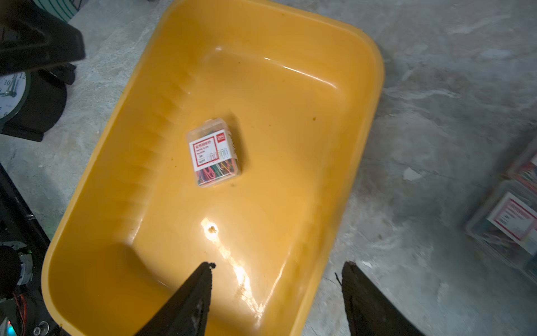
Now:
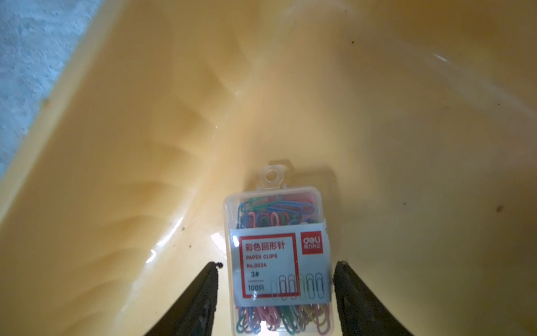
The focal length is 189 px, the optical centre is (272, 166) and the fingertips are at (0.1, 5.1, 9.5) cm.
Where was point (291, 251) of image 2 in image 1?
[213, 143]
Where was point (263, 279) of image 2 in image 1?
[204, 157]
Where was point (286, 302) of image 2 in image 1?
[214, 163]
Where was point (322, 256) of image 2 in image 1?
[225, 141]
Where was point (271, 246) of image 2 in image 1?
[205, 143]
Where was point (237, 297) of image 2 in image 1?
[195, 167]
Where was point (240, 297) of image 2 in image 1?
[196, 167]
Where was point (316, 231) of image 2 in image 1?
[221, 133]
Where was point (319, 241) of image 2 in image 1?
[223, 136]
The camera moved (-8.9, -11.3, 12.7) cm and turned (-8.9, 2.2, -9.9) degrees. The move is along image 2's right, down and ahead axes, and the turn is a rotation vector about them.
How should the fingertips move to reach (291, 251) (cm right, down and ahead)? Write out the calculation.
Match in image 1: (213, 143)
Lens distortion: small
Corrected for the turn = (213, 143) rotated by (8.9, -2.2, 9.9) degrees = (210, 101)
Parallax in y = 101 - 251 = -150 px
Pixels from centre = 101 - 166 = -65 px
Depth = (focal length * move down - pixels from centre * move ahead) / parallax = (189 * (-11.3) - (-65) * 12.7) / (-150) = (-2135.7 - (-825.5)) / (-150) = -1310.2 / (-150) = 8.7 cm
Right of the camera: about 0.8 cm
Down from the camera: about 3.7 cm
Offset = (right, down, depth) - fingertips = (0.8, 3.7, 8.7) - (0.1, 5.1, 9.5) = (0.7, -1.4, -0.8) cm
Is that point where the fingertips would close? maybe
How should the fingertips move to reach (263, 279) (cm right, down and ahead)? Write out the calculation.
Match in image 1: (204, 157)
Lens distortion: small
Corrected for the turn = (204, 157) rotated by (8.9, -2.2, 9.9) degrees = (199, 114)
Parallax in y = 114 - 279 = -165 px
Pixels from centre = 114 - 166 = -52 px
Depth = (focal length * move down - pixels from centre * move ahead) / parallax = (189 * (-11.3) - (-52) * 12.7) / (-165) = (-2135.7 - (-660.4)) / (-165) = -1475.3 / (-165) = 8.9 cm
Right of the camera: about -0.5 cm
Down from the camera: about 5.0 cm
Offset = (right, down, depth) - fingertips = (-0.5, 5.0, 8.9) - (0.1, 5.1, 9.5) = (-0.6, -0.1, -0.6) cm
Is that point where the fingertips would close? yes
